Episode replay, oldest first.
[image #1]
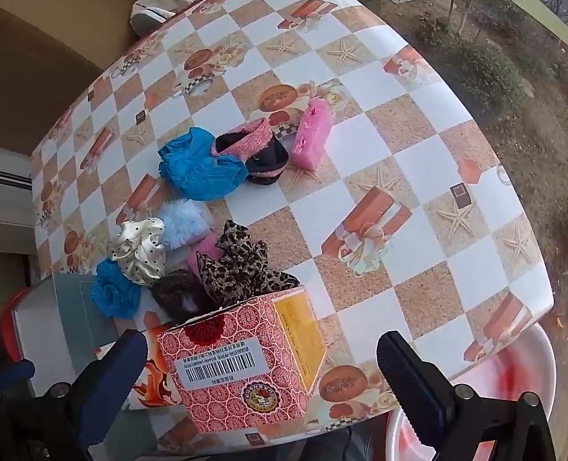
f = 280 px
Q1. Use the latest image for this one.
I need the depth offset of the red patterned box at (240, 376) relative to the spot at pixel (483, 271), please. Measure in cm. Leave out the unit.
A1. -10.1

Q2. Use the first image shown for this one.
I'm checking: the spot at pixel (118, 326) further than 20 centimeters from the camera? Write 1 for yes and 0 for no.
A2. 1

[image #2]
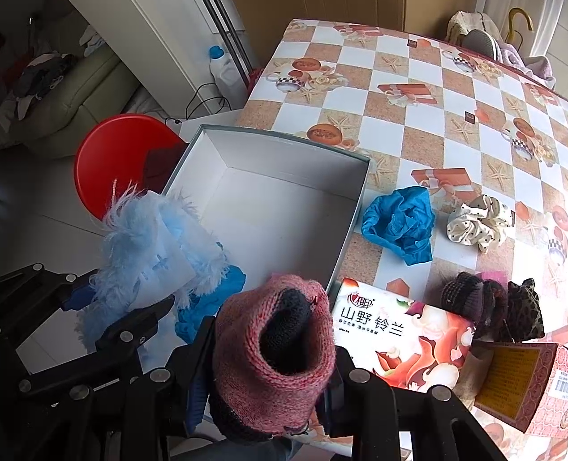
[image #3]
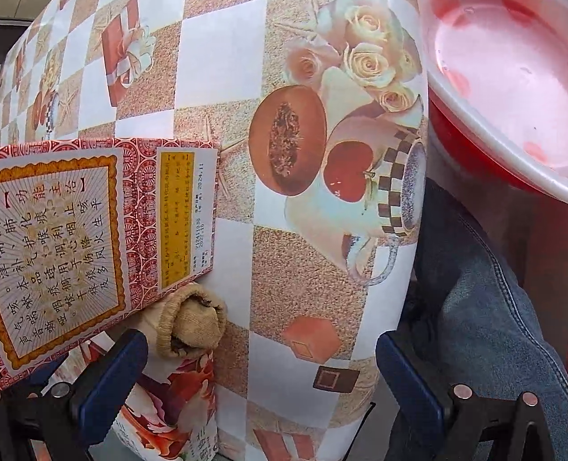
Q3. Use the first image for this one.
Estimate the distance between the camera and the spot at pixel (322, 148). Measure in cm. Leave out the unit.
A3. 29.6

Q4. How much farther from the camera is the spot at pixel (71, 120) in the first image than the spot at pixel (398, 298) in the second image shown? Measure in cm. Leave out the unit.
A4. 19.6

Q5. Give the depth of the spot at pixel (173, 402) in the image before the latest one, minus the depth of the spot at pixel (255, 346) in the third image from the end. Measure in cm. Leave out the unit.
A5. -7.7

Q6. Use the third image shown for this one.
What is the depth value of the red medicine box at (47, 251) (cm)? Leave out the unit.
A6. 6.2

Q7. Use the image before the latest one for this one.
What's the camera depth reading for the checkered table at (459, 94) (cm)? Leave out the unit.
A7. 37.6

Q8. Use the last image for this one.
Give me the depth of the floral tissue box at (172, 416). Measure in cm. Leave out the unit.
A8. 13.5

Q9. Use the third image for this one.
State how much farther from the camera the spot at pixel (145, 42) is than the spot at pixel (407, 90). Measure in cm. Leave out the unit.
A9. 4.3

